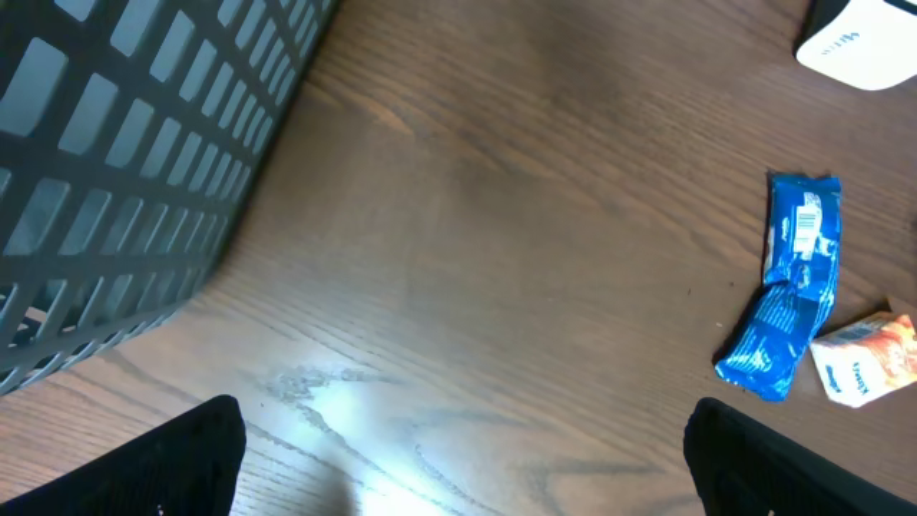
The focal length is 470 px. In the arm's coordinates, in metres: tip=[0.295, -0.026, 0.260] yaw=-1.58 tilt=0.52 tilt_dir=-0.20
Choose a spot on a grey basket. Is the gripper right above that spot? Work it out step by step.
Grey basket: at (148, 83)
Where the gripper would land: (422, 318)
Offset right in the image ≈ -0.110 m
Offset up in the image ≈ 0.104 m
Image right, in the arm's axes = (cos(yaw), sin(yaw)) = (cos(-1.58), sin(-1.58)) = (-0.009, -1.000)
Image up, in the arm's axes = (-sin(yaw), cos(yaw)) = (1.000, -0.009)
Move = offset right * image right + offset up * image up = -0.110 * (-0.009, -1.000) + 0.104 * (1.000, -0.009) = (0.105, 0.109) m
Target = tip + move = (0.295, -0.026) + (0.105, 0.109) = (0.400, 0.083) m
Distance to move = sqrt(0.105^2 + 0.109^2) = 0.151 m
Lined up (within 0.02 m)? 0.151 >= 0.02, so no
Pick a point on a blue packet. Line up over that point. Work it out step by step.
Blue packet: at (794, 306)
Where the gripper would land: (422, 318)
Offset right in the image ≈ 0.298 m
Offset up in the image ≈ 0.011 m
Image right, in the arm's axes = (cos(yaw), sin(yaw)) = (cos(-1.58), sin(-1.58)) = (-0.009, -1.000)
Image up, in the arm's axes = (-sin(yaw), cos(yaw)) = (1.000, -0.009)
Move = offset right * image right + offset up * image up = 0.298 * (-0.009, -1.000) + 0.011 * (1.000, -0.009) = (0.008, -0.298) m
Target = tip + move = (0.295, -0.026) + (0.008, -0.298) = (0.303, -0.324) m
Distance to move = sqrt(0.008^2 + (-0.298)^2) = 0.298 m
Lined up before moving (within 0.02 m)? 0.298 >= 0.02, so no
